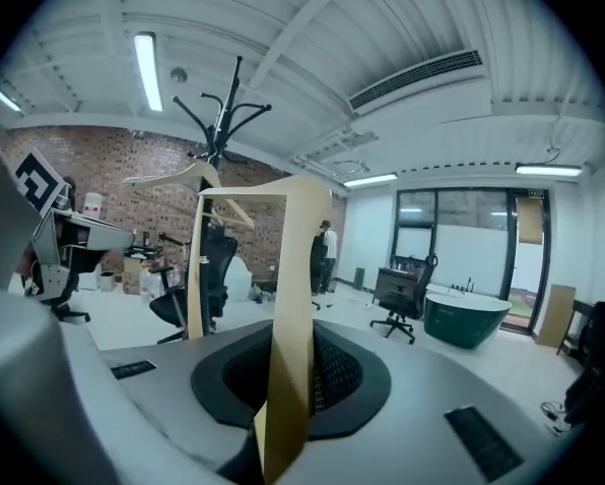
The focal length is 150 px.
Q1. Work out how far point (x=418, y=135) is from the camera's viewpoint.
A1. 2.49 meters

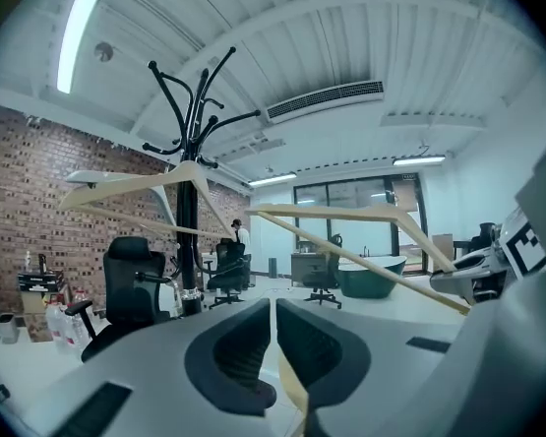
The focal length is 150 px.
Q2. Work out how far point (x=380, y=256) is from the camera's viewpoint.
A2. 4.38 meters

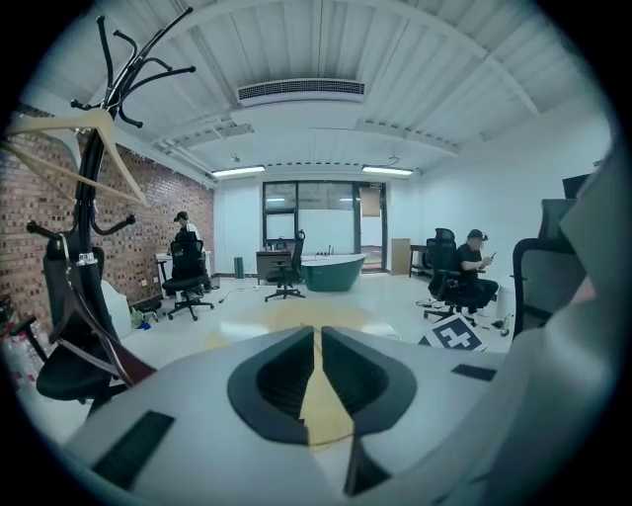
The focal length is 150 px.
Q3. Work out how far point (x=410, y=180) is from the camera's viewpoint.
A3. 5.01 meters

